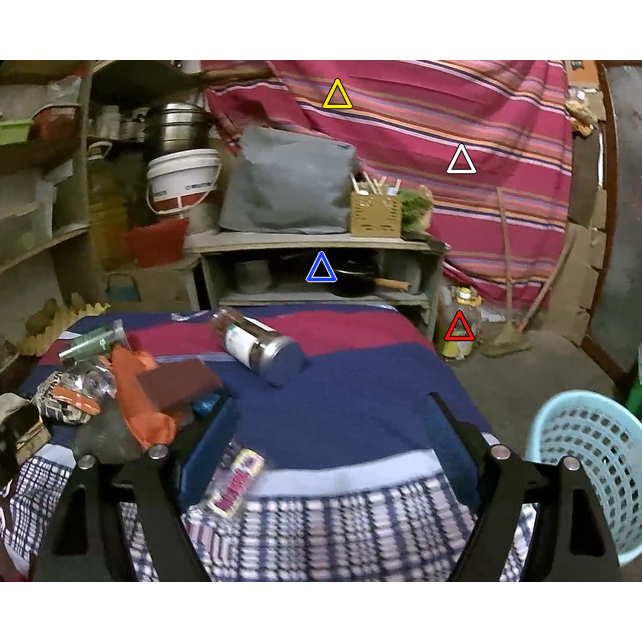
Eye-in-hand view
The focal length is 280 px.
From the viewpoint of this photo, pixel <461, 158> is 95.8 centimetres away.
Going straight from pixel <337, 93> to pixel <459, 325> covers 108.9 centimetres.
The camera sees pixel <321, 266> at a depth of 89.6 centimetres.
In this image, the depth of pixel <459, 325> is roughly 106.4 centimetres.
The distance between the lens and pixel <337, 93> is 83.8 centimetres.
